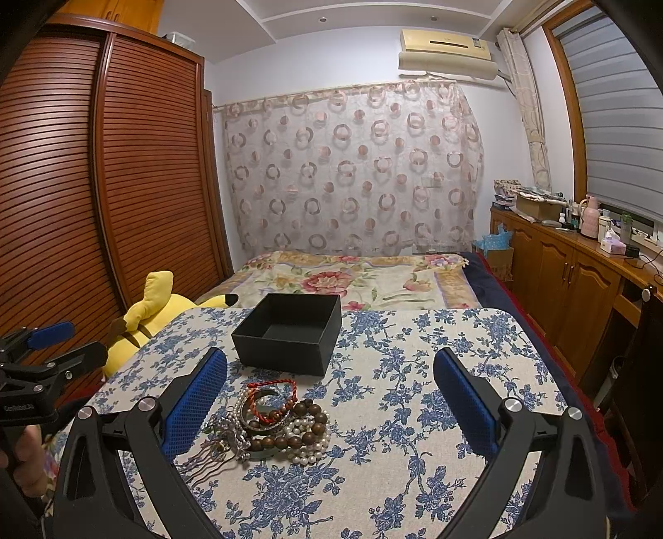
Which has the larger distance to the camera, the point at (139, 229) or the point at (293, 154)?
point at (293, 154)

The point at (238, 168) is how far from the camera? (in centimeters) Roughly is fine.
214

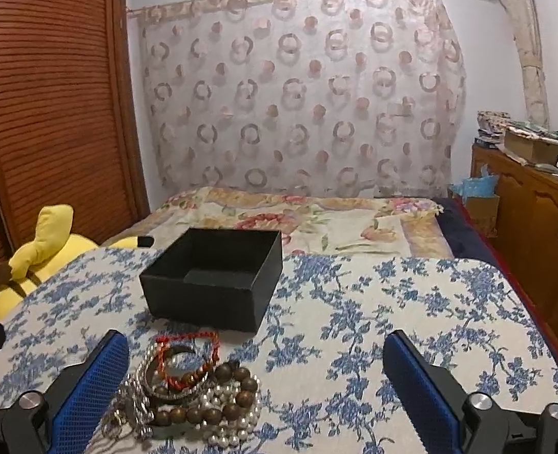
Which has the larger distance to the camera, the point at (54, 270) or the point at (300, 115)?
point at (300, 115)

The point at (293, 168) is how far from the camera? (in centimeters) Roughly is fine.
223

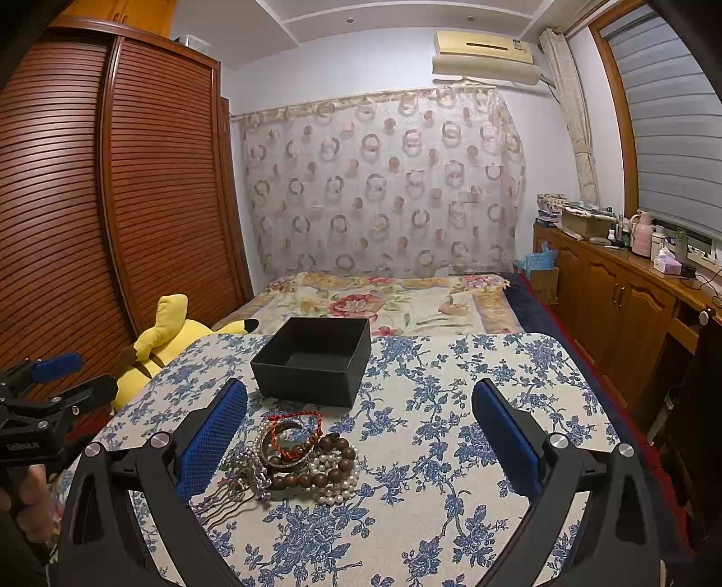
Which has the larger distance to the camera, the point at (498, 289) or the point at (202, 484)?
point at (498, 289)

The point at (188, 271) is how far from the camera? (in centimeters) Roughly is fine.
106

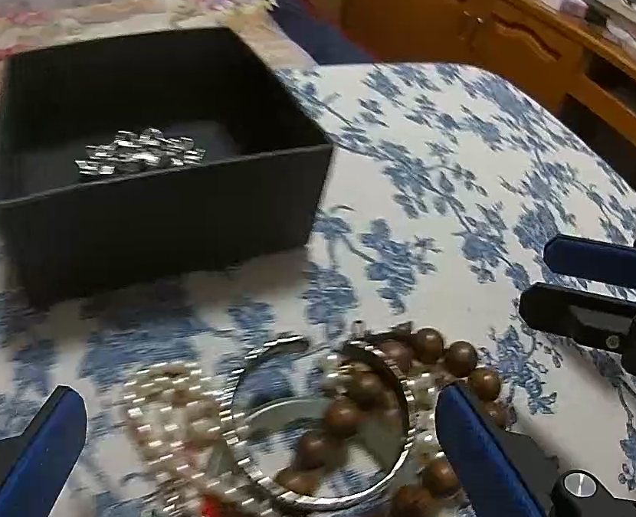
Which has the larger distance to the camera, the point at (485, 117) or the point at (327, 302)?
point at (485, 117)

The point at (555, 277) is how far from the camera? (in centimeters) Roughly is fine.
24

